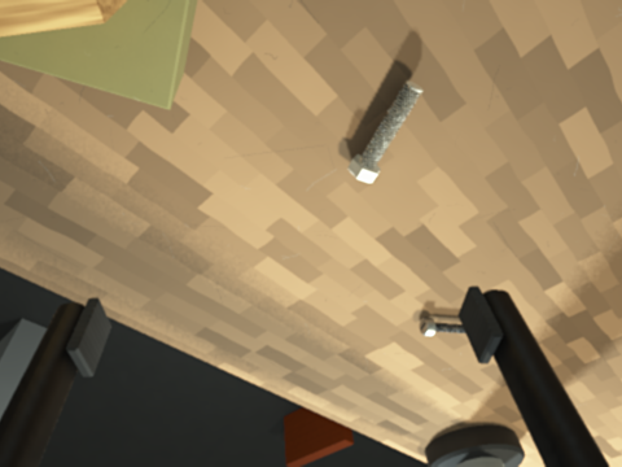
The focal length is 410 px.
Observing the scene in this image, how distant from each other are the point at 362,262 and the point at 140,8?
0.538 ft

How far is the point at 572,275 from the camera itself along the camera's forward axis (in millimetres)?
258

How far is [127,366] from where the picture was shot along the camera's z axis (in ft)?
5.449

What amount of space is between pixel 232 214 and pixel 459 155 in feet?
0.362

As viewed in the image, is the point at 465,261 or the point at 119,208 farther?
the point at 465,261

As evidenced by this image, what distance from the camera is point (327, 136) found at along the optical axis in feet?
0.592

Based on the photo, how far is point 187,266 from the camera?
0.737 feet

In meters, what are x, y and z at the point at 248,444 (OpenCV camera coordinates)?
(-0.344, 1.147, 2.243)

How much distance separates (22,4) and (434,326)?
25.5cm

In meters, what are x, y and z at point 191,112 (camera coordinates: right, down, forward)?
(-0.049, -0.050, 0.167)

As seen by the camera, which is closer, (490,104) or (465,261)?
(490,104)

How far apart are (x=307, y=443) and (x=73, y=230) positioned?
6.295 ft

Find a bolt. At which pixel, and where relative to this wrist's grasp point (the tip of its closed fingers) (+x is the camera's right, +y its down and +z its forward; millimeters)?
(385, 134), offset (37, -58, 72)

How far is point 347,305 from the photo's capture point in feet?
0.850

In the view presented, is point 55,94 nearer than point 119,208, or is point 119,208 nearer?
point 55,94

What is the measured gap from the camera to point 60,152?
0.567 ft

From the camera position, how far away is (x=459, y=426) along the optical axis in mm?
390

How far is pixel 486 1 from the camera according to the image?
151mm
